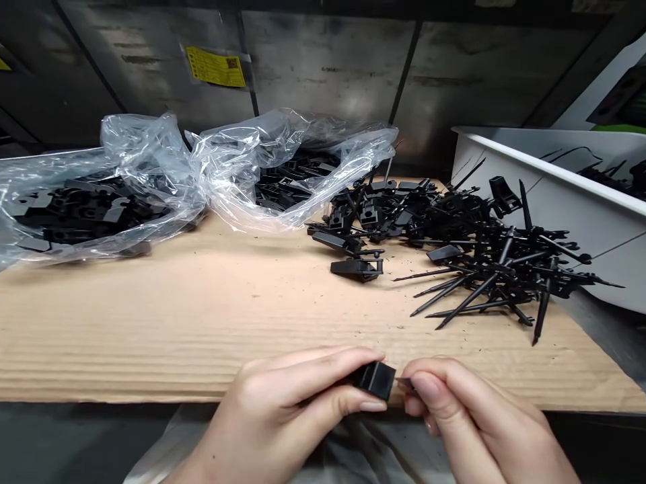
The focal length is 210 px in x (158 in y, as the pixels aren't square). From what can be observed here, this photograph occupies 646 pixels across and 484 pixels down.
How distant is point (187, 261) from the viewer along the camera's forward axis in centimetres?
23.8

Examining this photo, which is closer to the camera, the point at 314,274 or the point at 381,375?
the point at 381,375

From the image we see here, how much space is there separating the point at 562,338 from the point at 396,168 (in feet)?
1.643

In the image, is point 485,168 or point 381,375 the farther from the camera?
point 485,168

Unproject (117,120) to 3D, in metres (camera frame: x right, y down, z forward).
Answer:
(-0.258, -0.203, 0.271)

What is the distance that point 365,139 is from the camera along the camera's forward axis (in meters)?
0.280

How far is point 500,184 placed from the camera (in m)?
0.233

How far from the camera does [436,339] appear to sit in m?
0.178

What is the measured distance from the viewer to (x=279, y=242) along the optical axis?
0.266m

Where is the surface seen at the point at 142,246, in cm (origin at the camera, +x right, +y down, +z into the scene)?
(-19.5, 0.6, 23.3)

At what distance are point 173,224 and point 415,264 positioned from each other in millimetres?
267

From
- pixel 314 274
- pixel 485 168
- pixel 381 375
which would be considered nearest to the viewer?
pixel 381 375

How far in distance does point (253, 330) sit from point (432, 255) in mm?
203

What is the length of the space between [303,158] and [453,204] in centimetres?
28.1

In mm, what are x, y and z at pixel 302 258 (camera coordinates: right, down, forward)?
(-23, 25, 246)

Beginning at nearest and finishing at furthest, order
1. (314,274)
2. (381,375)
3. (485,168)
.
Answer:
(381,375) < (314,274) < (485,168)

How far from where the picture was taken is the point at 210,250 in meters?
0.252

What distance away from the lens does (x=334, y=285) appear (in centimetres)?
21.6

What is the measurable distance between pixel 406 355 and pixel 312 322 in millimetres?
81

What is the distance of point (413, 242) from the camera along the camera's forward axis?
0.265m

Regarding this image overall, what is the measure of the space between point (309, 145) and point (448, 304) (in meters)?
0.413

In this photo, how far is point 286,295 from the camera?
0.677 ft

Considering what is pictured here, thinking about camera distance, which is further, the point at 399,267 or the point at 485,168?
the point at 485,168
